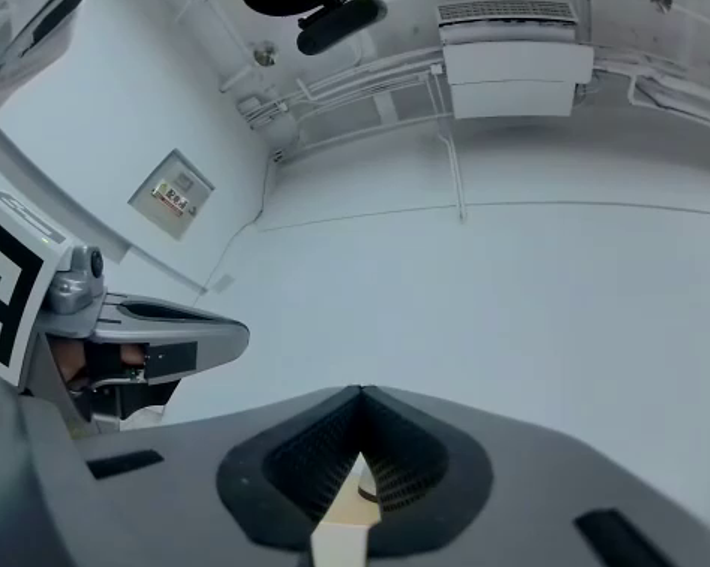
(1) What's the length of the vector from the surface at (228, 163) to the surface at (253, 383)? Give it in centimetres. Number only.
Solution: 182
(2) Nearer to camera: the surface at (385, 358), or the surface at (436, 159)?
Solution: surface at (385, 358)
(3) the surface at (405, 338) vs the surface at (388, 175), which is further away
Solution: surface at (388, 175)
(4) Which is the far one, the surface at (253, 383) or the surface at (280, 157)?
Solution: surface at (280, 157)
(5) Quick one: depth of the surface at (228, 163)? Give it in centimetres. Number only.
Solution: 173
